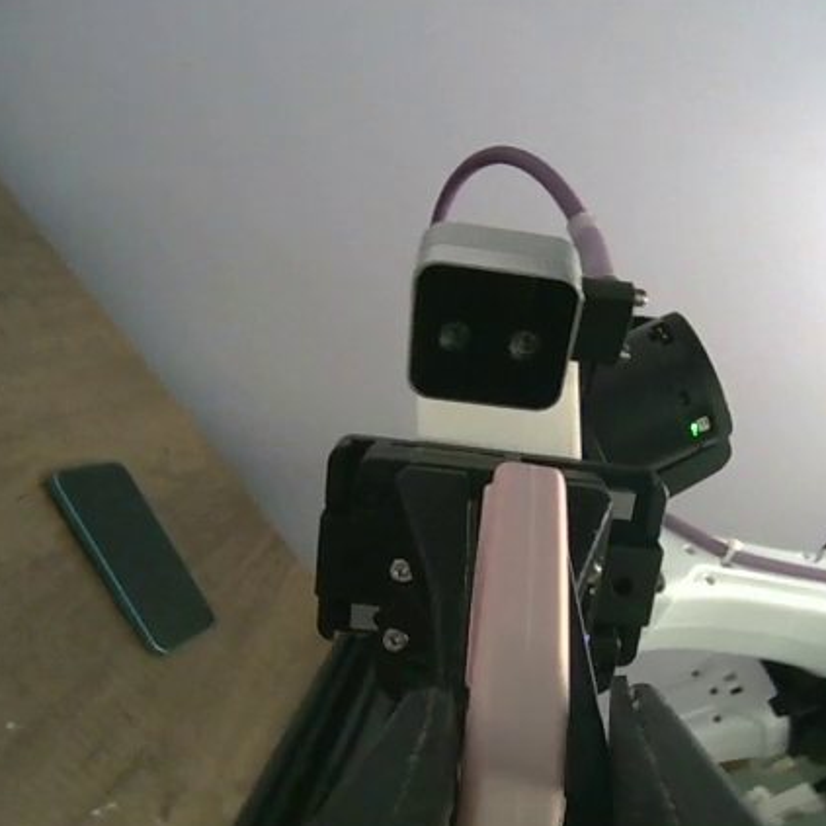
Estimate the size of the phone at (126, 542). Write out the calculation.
Actual span ≈ 14.7 cm
Edges: (79, 466), (186, 641)
Span in the image = √((186 - 79)² + (641 - 466)²) = 205 px
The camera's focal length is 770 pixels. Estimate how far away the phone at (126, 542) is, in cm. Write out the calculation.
Distance from the camera = focal length × actual span / span in the image = 770 × 14.7 / 205 = 55.2 cm
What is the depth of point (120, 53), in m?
0.691
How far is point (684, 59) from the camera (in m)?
0.676
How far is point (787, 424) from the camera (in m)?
0.760
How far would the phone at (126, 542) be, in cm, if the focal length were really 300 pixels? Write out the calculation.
Distance from the camera = focal length × actual span / span in the image = 300 × 14.7 / 205 = 21.5 cm
